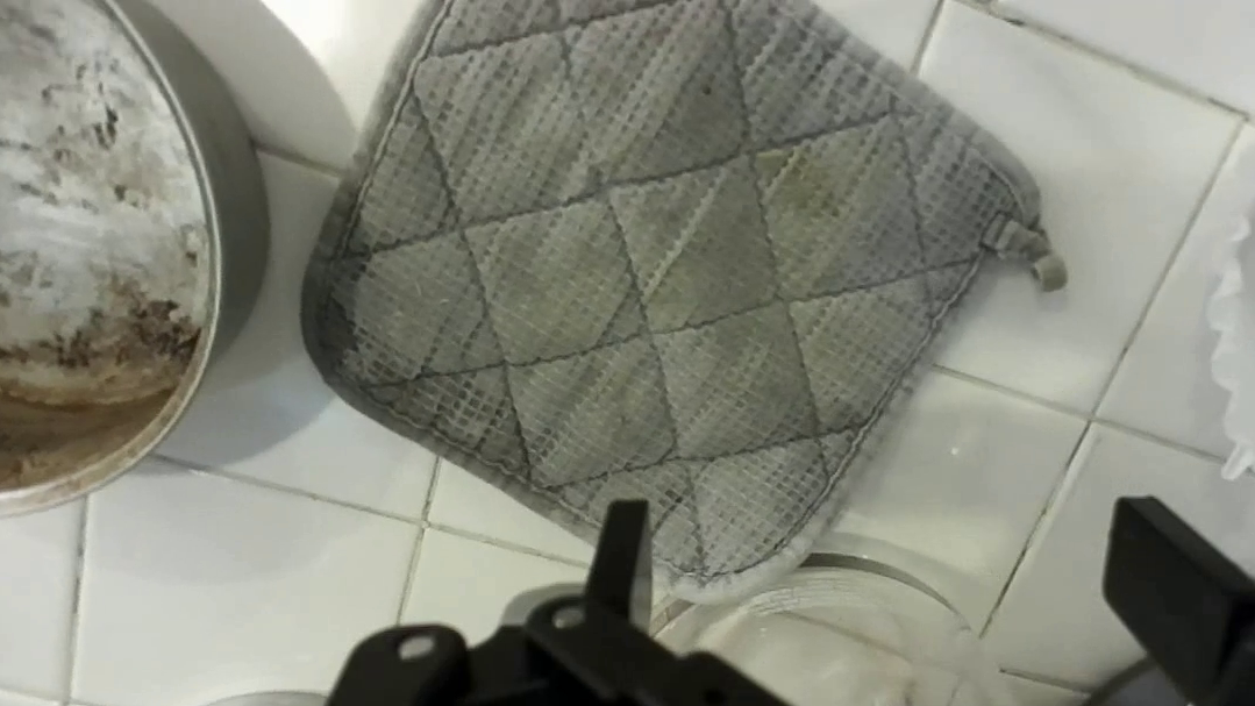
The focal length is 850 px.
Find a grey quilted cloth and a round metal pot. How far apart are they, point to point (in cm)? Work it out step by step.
Grey quilted cloth: at (662, 268), depth ≈ 28.4 cm
Round metal pot: at (86, 232), depth ≈ 26.7 cm
Difference across the image ≈ 17.9 cm
Depth difference = 28.4 − 26.7 = 1.7 cm
Straight-line distance = √(difference across the image² + depth difference²) = √(17.9² + 1.7²) = 18.0 cm
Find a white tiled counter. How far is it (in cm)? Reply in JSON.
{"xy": [266, 583], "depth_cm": 31.7}
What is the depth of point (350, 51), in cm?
25.7
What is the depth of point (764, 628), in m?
0.327
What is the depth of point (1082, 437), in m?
0.319
